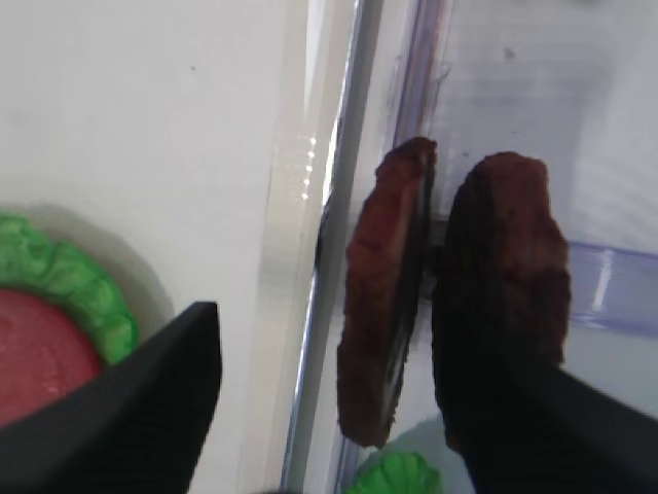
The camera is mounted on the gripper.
farther from viewpoint the spot at pixel (41, 338) vs the spot at pixel (549, 400) = spot at pixel (41, 338)
the spot at pixel (46, 265) distance from lens (centimeters) = 19.3
the spot at pixel (41, 338) → the spot at pixel (100, 155) length (centimeters) = 7.4
the spot at pixel (77, 49) depth (centimeters) = 19.9
Distance (the spot at pixel (549, 400), the spot at pixel (46, 265)) (centimeters) = 18.4
sensor-to-spot at pixel (100, 155) distance (centimeters) = 20.6
